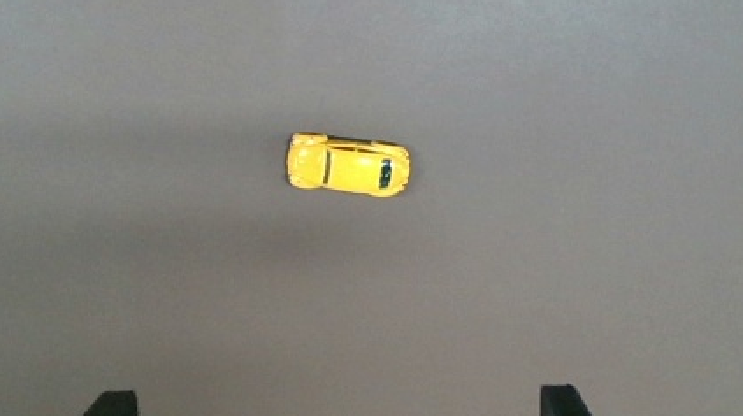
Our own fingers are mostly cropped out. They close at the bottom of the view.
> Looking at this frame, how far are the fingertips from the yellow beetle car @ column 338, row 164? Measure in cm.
40.9cm.
